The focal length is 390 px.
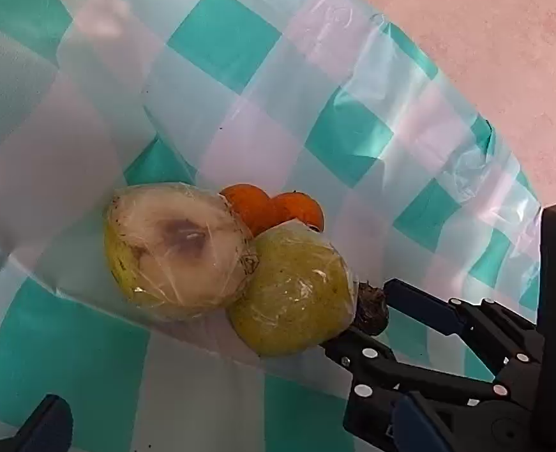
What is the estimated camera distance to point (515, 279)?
15.27 inches

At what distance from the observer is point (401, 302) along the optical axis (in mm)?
238

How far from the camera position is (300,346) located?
16.9 centimetres

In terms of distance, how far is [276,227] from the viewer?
194mm

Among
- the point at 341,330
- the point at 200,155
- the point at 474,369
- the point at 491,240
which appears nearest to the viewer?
the point at 341,330

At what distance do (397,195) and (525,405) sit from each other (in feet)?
0.686

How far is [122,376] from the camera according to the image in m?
0.125

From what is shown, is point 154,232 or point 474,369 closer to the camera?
point 154,232

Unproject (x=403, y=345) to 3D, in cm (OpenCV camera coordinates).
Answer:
(9.5, 8.6, 27.3)

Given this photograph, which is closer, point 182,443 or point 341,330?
point 182,443

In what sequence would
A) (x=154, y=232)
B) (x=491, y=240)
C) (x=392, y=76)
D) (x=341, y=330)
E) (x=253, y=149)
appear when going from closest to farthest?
(x=154, y=232), (x=341, y=330), (x=253, y=149), (x=392, y=76), (x=491, y=240)

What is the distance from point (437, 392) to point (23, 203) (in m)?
0.167

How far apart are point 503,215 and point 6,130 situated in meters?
0.403

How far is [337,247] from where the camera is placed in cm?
28.4

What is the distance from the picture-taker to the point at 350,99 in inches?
10.65

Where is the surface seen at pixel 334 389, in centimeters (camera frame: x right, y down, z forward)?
(3.1, 8.4, 19.2)

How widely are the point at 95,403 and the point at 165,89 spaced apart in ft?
0.538

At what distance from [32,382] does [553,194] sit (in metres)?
0.864

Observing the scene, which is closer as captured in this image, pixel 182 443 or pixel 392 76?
pixel 182 443

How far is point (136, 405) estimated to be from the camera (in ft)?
0.397

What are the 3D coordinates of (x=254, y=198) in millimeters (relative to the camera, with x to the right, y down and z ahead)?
(-12, -14, 202)

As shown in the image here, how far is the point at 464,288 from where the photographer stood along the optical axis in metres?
0.356

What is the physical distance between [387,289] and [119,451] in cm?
19.0
